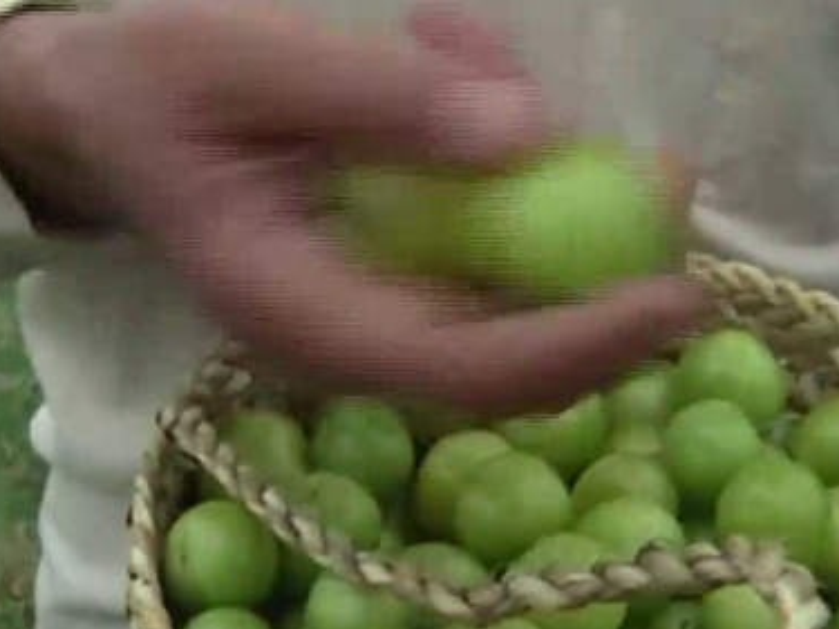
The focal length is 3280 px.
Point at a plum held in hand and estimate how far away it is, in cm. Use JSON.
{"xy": [571, 222], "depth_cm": 60.6}
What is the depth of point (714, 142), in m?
0.716
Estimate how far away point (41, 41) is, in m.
0.623
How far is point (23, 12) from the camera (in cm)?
63.9
